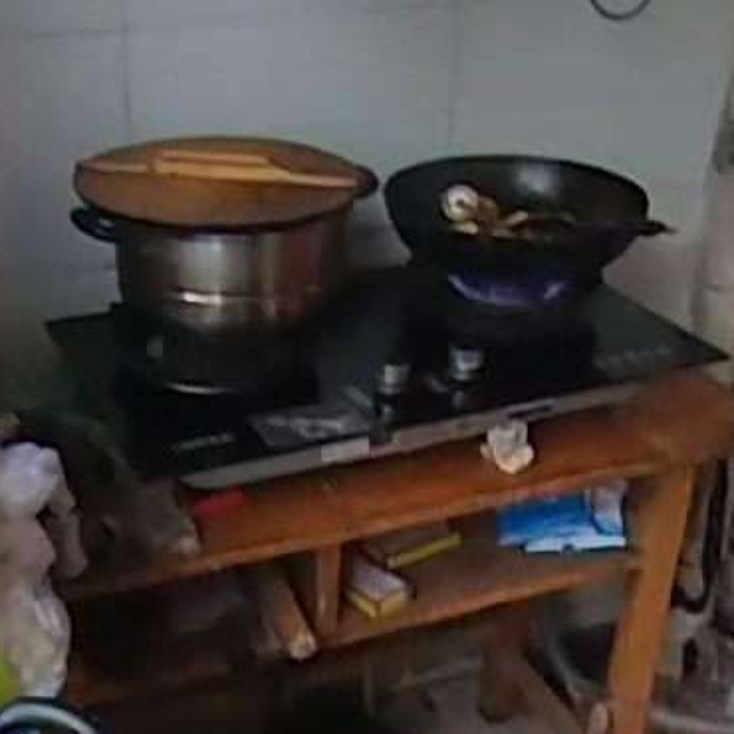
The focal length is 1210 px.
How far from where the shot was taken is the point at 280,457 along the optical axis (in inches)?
50.78

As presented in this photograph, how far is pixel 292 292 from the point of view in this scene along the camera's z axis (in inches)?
50.76

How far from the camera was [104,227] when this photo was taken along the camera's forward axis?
49.62 inches

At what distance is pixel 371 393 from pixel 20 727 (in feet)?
2.093

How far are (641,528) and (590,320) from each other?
0.875ft

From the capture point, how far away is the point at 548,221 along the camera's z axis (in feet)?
5.098

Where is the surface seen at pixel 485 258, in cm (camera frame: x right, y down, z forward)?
(14.0, -13.0, 147.7)

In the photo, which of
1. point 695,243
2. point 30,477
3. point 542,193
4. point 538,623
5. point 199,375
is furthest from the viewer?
point 538,623

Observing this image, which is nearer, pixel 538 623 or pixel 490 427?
pixel 490 427

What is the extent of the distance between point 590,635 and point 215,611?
0.962 meters

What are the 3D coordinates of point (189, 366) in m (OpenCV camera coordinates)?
(-0.199, -0.001, 1.333)

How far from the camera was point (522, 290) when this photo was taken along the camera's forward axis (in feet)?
4.935

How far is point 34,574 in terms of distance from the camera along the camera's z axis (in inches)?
34.84

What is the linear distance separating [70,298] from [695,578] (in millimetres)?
1092

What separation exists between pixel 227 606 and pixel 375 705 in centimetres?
68.0

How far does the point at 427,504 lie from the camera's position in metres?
1.349

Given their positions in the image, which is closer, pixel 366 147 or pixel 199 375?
pixel 199 375

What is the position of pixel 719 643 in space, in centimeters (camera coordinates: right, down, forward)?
(54.7, 43.4, 195.5)

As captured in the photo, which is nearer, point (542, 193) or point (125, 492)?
point (125, 492)

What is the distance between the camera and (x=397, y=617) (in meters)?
1.421

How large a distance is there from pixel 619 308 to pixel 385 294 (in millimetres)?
292

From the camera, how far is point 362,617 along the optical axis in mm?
1385

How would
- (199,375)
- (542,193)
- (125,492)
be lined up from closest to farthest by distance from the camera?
(125,492) → (199,375) → (542,193)
